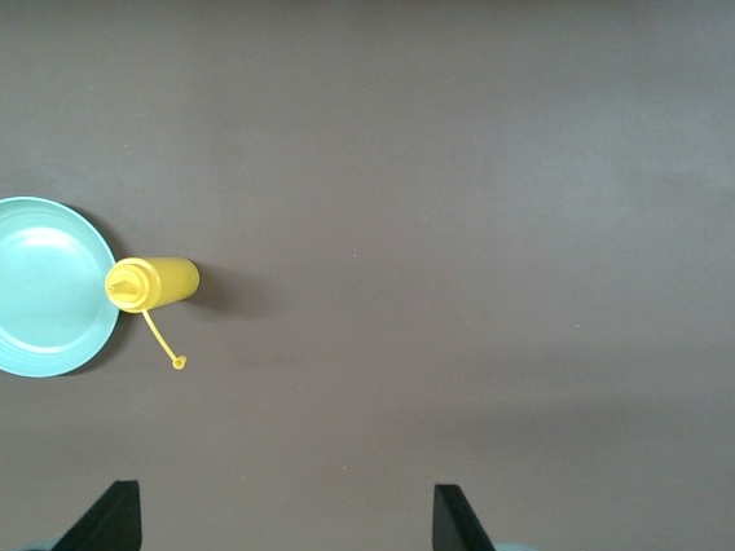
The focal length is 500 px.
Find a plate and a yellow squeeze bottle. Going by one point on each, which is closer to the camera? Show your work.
Plate: at (26, 264), depth ≈ 55.8 cm
Yellow squeeze bottle: at (141, 285), depth ≈ 41.8 cm
Comparison: 41.8 < 55.8
Answer: yellow squeeze bottle
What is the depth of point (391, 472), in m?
0.592
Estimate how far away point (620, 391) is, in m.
0.577
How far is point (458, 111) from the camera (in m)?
0.540
